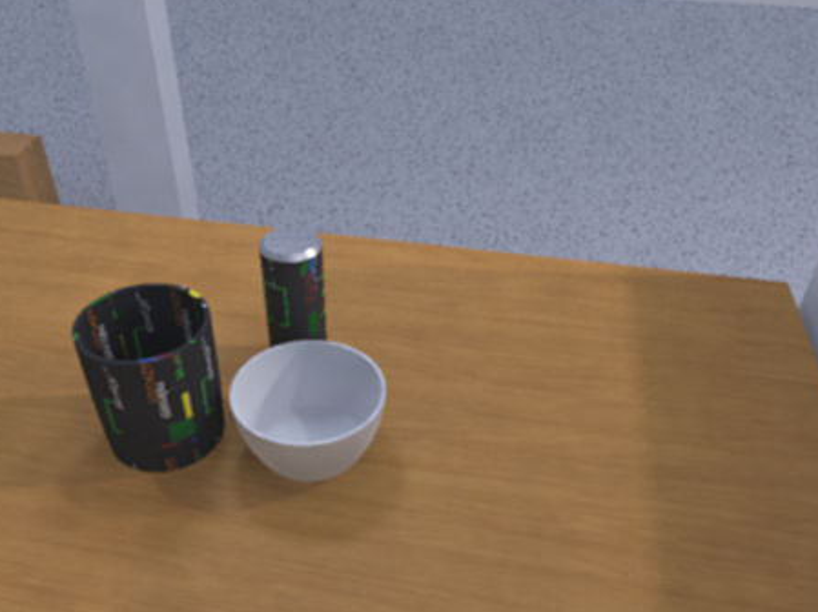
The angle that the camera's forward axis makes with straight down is 54°.
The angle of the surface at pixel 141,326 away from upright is 1°.
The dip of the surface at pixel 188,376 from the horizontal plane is 90°.
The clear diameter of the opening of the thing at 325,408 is 12 cm.
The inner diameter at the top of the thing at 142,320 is 9 cm.
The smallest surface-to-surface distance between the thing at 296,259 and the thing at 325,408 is 2 cm.
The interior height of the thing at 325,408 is 6 cm.
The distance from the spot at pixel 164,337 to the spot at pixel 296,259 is 13 cm.
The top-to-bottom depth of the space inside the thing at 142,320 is 11 cm.
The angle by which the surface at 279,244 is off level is 2°.
